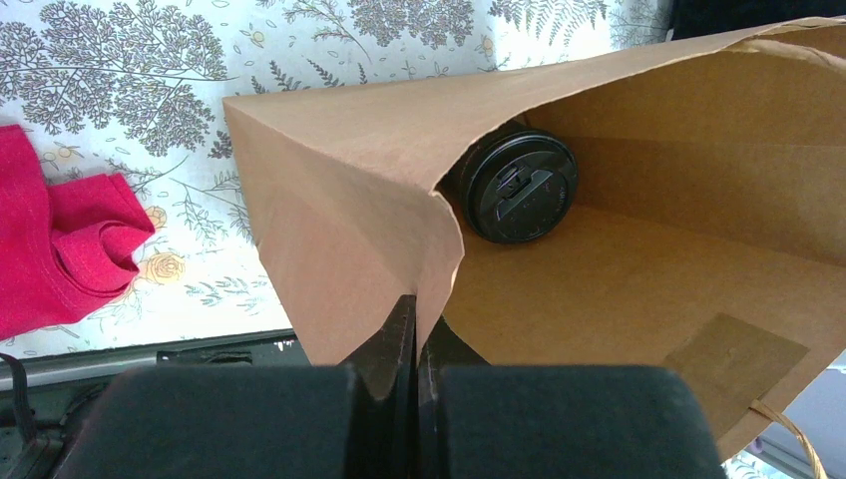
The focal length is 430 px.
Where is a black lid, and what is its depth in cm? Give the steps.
Pixel: (521, 189)
Endpoints: (502, 242), (539, 130)
Apparent size = sqrt((539 - 502)^2 + (242 - 130)^2) = 118 px
Actual size: about 8.2 cm
Distance = focal length * actual size / apparent size = 430 * 8.2 / 118 = 29.9 cm
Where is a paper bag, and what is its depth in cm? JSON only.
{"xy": [682, 276], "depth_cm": 24.9}
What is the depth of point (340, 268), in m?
0.171
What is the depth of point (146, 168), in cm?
31.4
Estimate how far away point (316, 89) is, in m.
0.341
